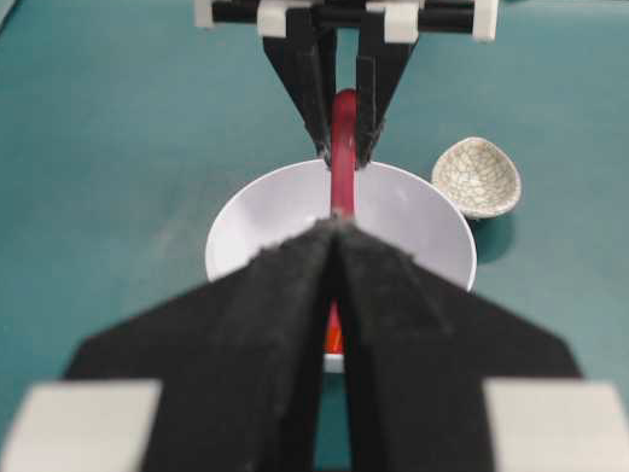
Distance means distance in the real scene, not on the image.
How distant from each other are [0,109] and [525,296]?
0.407 meters

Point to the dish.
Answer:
(476, 178)

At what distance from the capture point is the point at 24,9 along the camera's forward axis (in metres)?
0.696

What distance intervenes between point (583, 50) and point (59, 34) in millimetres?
453

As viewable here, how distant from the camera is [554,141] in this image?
55.5cm

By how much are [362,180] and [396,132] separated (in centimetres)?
10.3

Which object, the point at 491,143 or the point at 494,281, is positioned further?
the point at 491,143

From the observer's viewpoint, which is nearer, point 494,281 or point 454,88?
point 494,281

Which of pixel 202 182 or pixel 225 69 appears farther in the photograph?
pixel 225 69

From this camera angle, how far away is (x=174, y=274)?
1.506ft

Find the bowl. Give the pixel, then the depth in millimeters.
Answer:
(414,213), 450 millimeters

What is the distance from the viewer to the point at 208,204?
1.653 feet

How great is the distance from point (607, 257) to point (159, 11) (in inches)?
17.63

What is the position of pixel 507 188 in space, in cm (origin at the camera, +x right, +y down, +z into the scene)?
(12.4, -3.0, 49.1)

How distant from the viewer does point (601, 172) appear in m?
0.530

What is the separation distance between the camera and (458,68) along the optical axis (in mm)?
628

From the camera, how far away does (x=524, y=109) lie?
1.919 ft

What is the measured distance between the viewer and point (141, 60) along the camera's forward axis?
633 millimetres

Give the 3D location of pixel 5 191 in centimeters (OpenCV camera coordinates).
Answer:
(-20.6, -3.0, 51.3)

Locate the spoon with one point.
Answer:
[344,153]
